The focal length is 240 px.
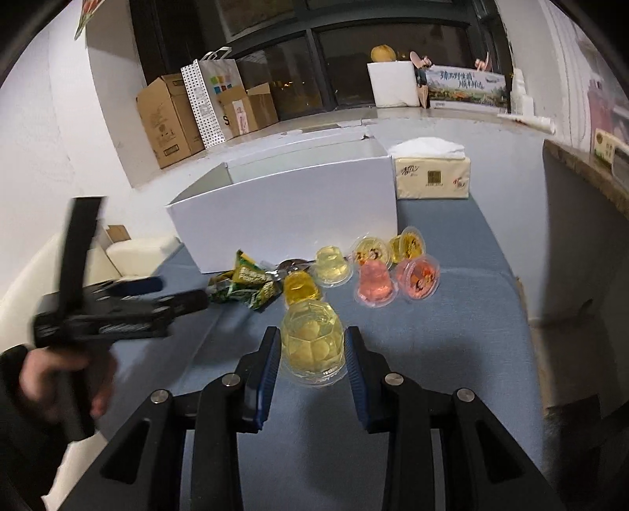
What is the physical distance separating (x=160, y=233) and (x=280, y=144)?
26.83 inches

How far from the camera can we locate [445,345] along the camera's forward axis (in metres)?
0.177

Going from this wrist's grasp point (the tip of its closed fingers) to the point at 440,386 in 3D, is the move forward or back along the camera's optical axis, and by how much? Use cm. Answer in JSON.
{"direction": "forward", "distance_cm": 2.3}

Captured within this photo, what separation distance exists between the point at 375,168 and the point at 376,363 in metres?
0.195

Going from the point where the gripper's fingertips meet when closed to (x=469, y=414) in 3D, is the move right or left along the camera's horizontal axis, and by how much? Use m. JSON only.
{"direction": "right", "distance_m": 0.047}

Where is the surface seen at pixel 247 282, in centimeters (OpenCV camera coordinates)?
(-6.5, 1.1, 24.3)

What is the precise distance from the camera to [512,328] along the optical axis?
0.163m

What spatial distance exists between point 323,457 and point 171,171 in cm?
85.2

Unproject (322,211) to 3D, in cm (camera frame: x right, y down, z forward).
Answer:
(1.3, -6.6, 25.7)

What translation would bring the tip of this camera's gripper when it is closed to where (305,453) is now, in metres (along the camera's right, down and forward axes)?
(-0.004, 0.095, 0.009)

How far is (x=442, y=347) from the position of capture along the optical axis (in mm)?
177

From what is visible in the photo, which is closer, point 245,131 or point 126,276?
point 245,131

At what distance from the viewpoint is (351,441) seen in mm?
140

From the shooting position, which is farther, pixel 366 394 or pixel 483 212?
pixel 483 212

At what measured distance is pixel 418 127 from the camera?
414mm

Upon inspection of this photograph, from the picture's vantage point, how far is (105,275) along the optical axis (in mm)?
964

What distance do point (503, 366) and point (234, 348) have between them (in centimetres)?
25.2

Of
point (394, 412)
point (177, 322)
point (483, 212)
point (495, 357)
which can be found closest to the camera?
point (394, 412)

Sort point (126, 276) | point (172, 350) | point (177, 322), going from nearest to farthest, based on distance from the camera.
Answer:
point (172, 350)
point (177, 322)
point (126, 276)

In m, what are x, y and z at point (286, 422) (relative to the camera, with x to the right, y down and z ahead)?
(-0.018, 0.117, 0.161)

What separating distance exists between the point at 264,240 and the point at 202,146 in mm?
825

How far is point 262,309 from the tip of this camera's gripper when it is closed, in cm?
14.3

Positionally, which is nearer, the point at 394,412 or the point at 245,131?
the point at 394,412

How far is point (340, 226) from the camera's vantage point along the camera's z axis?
268mm

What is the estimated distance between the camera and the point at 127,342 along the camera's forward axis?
0.867ft

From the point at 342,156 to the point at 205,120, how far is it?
71.8 centimetres

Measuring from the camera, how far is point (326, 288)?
26.4cm
